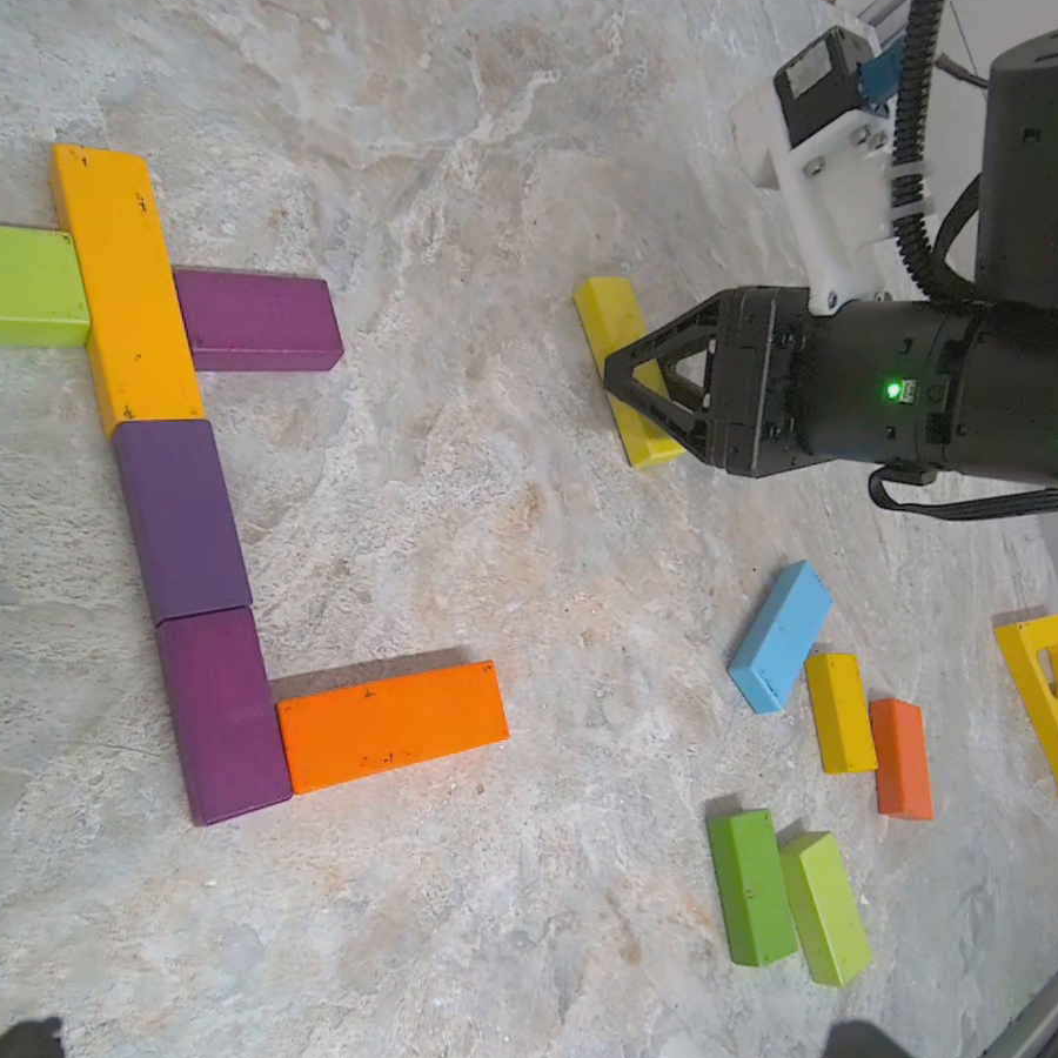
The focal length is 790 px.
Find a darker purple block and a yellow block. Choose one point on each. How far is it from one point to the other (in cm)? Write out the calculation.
Darker purple block: pixel (263, 322), depth ≈ 27.6 cm
Yellow block: pixel (107, 205), depth ≈ 25.5 cm
Gap across the image ≈ 5.3 cm
Depth gap = 27.6 - 25.5 = 2.1 cm
Straight-line distance = √(gap across the image² + depth gap²) = √(5.3² + 2.1²) = 5.7 cm
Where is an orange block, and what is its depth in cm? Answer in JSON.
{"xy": [366, 729], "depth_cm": 26.1}
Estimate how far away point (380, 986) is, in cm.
25.7
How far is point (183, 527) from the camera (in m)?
0.244
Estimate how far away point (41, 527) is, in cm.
23.5
